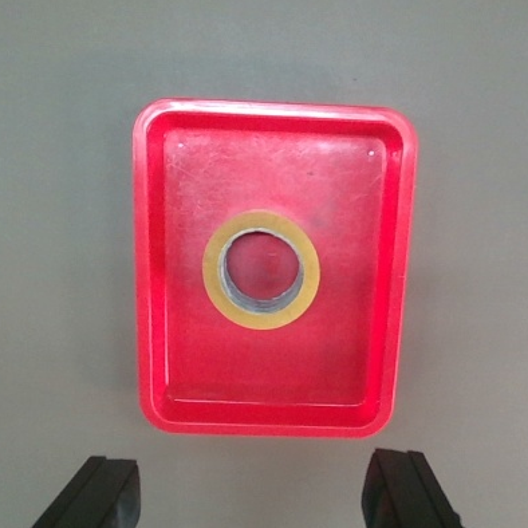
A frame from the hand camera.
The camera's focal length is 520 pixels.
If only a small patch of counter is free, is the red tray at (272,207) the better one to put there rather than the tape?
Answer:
no
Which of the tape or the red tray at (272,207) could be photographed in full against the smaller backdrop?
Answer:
the tape
